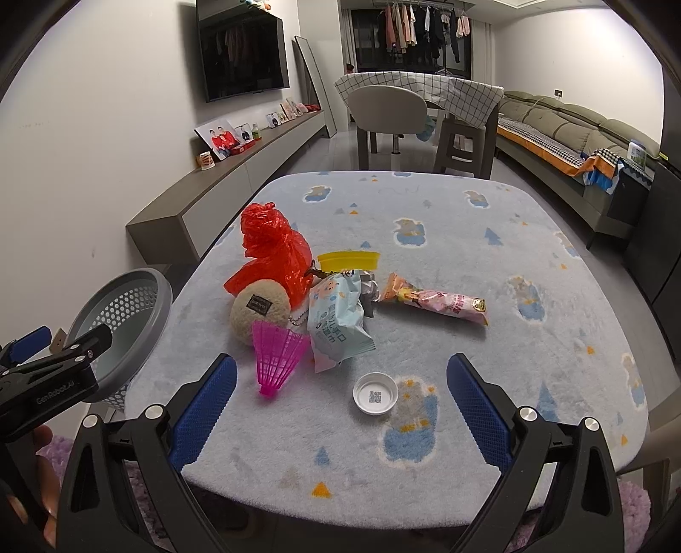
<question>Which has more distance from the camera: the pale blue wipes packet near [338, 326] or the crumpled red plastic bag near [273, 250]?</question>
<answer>crumpled red plastic bag</answer>
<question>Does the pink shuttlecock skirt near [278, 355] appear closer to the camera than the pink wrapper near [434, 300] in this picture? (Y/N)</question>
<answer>Y</answer>
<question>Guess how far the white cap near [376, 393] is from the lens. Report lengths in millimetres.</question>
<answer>228</answer>
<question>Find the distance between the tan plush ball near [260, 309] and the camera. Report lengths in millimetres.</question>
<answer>260</answer>
